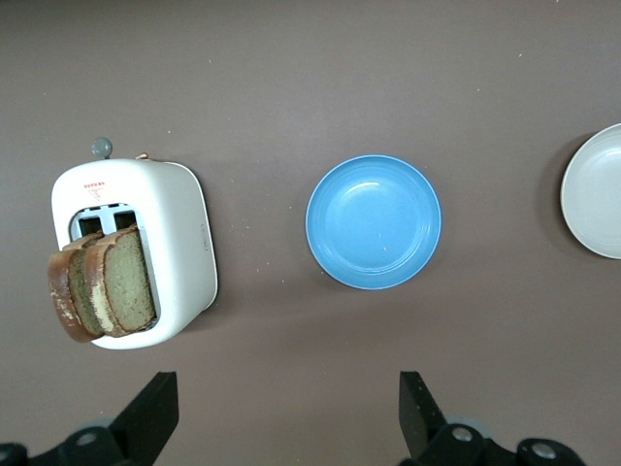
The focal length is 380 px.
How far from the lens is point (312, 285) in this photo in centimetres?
59.3

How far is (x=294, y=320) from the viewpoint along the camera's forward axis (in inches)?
23.66

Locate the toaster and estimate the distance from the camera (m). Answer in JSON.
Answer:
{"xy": [165, 255], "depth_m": 0.432}

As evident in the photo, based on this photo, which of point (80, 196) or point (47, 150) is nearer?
point (80, 196)

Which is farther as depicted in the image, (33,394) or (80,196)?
(33,394)

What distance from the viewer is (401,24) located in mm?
542

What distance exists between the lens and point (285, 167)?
571 millimetres

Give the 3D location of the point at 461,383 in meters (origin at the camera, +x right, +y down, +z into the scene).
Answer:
(0.240, 0.238, 0.606)

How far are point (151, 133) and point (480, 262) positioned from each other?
0.54 metres

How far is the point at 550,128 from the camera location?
0.56 metres

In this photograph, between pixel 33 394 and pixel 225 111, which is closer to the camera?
pixel 225 111

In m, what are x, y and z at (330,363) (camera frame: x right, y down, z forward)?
(0.027, 0.205, 0.608)

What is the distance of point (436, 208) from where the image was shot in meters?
0.55

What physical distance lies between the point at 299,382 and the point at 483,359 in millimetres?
300

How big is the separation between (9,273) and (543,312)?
859 millimetres

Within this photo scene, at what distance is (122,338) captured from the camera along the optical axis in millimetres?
440

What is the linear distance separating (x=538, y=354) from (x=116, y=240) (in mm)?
630

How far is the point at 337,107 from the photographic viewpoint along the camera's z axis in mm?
558
